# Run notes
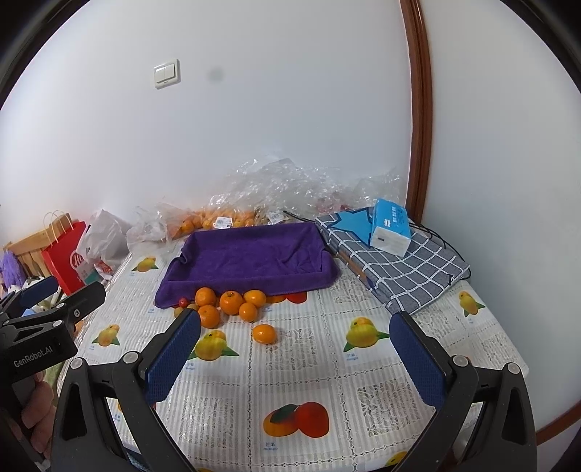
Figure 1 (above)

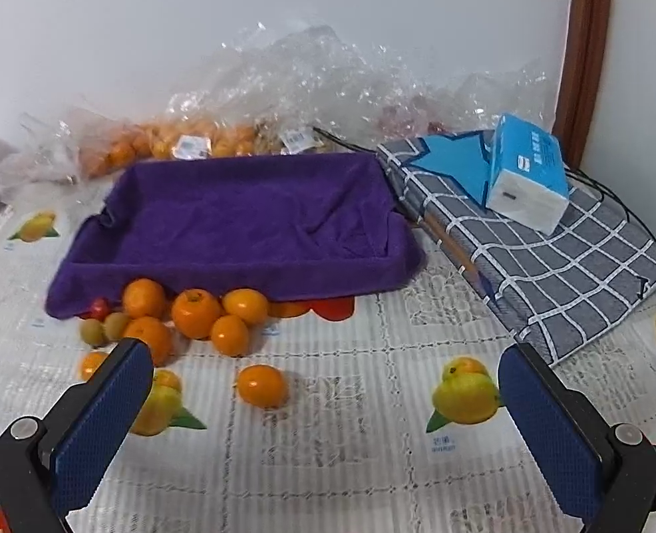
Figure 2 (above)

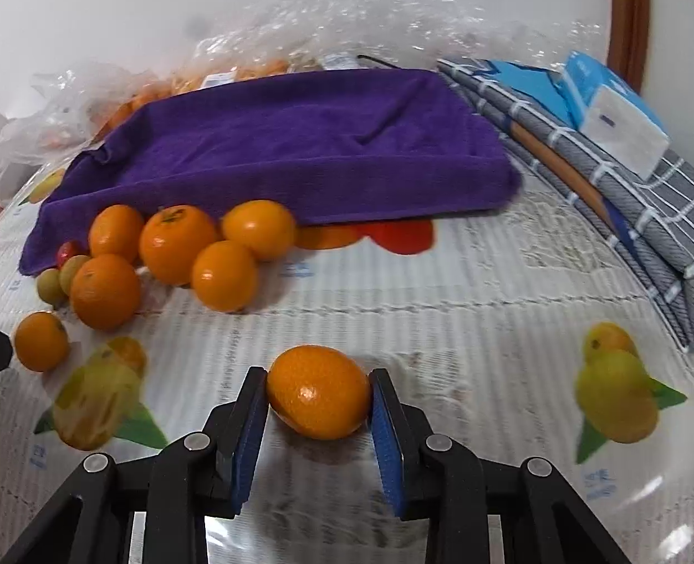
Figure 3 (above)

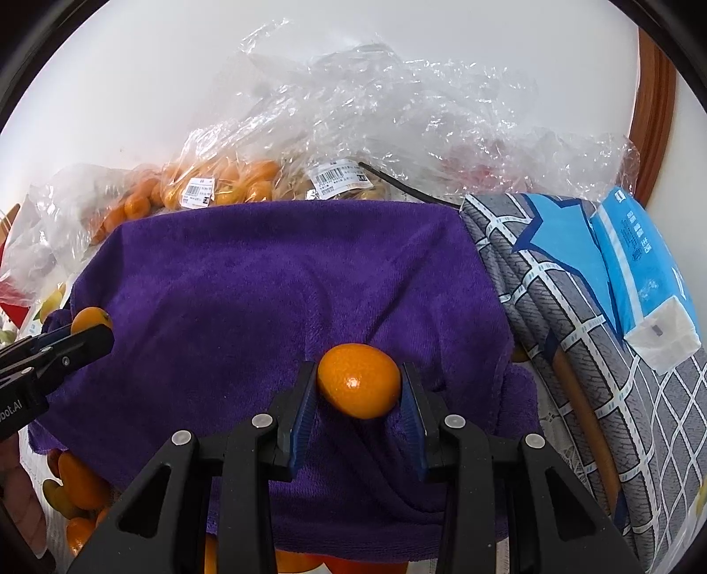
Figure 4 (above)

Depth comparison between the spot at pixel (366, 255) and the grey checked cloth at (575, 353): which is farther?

The spot at pixel (366, 255)

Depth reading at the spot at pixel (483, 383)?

116 millimetres

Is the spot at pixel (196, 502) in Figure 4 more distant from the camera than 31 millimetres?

Yep

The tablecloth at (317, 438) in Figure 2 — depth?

274 millimetres

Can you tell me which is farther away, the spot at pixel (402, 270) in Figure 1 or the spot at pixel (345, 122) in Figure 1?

The spot at pixel (345, 122) in Figure 1

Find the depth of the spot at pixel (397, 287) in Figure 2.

385 millimetres

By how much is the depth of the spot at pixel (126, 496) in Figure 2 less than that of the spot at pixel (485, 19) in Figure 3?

111 millimetres

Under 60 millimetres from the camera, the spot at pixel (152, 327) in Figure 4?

Nope

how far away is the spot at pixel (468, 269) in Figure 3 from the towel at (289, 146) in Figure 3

171 millimetres

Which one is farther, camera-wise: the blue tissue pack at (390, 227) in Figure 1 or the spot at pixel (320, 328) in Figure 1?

The blue tissue pack at (390, 227) in Figure 1

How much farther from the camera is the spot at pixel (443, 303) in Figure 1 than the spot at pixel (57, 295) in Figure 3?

199 millimetres

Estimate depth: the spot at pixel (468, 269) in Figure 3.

168 millimetres

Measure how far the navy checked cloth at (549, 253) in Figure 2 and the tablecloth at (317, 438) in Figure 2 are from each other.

302 millimetres

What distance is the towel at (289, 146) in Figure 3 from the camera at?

255 millimetres

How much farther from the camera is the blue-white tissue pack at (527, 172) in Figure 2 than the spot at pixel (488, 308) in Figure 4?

259 millimetres

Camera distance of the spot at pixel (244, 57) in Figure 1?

469 millimetres

